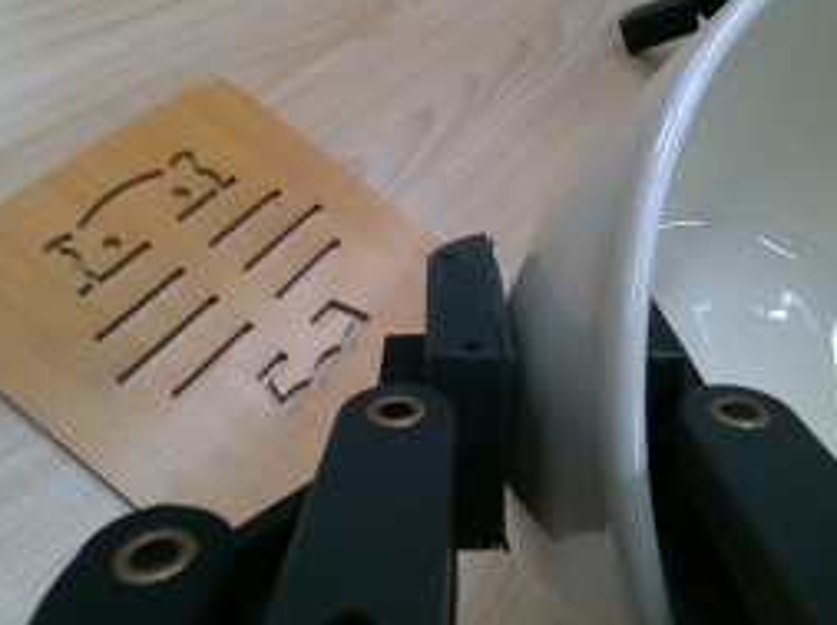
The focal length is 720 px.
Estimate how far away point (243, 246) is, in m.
0.253
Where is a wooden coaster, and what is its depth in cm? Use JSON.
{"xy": [173, 295], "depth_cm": 23.5}
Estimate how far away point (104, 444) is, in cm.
20.4
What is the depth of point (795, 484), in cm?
6.2
